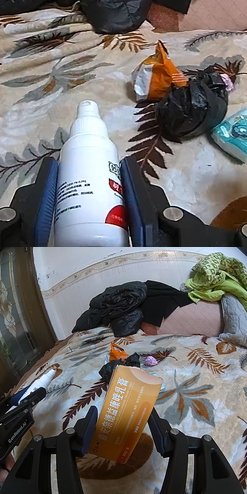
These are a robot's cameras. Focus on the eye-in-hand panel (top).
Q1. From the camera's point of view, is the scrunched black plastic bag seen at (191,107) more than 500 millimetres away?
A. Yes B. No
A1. B

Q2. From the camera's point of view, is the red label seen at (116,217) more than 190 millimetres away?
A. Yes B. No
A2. B

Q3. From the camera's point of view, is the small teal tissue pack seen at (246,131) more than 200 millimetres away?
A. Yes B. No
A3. A

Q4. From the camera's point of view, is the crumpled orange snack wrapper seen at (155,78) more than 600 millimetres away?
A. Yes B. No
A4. B

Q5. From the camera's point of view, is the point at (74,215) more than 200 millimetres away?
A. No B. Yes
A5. A

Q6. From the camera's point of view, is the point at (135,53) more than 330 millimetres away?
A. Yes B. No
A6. A

